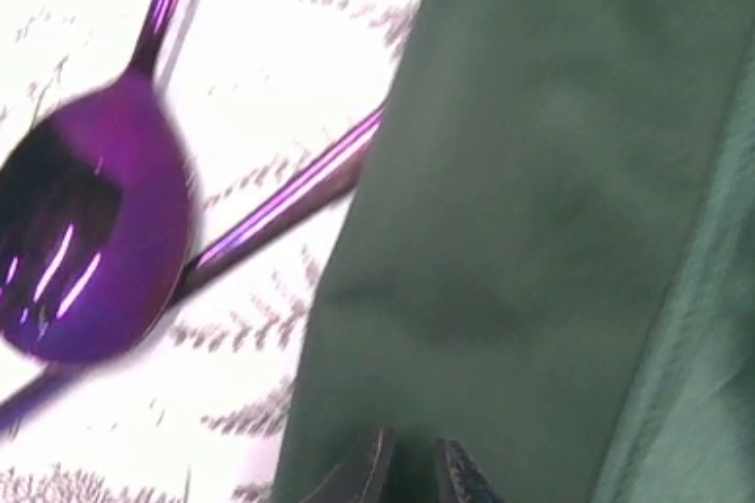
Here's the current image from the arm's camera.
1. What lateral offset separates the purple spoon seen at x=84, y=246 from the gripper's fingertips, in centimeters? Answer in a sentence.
Taken left-right from the claw, the purple spoon seen at x=84, y=246 is located 6.1 centimeters to the left.
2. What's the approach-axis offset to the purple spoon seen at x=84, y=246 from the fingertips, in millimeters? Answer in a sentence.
Along where the gripper points, the separation between its tips and the purple spoon seen at x=84, y=246 is 24 millimeters.
